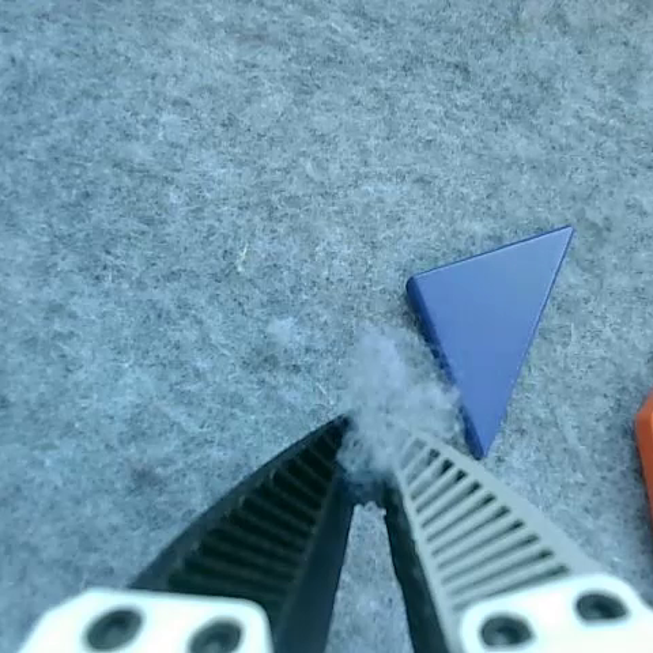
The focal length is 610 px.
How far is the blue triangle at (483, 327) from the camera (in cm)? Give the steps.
Real span ≈ 3.0 cm
Endpoints: (410, 300), (529, 344)
Span in pixels = √((529 − 410)² + (344 − 300)²) = 127 px
Depth = focal length × real span / span in pixels = 610 × 3.0 / 127 = 14.4 cm
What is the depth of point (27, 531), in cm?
12.9
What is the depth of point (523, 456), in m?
0.147
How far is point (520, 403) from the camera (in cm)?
15.0
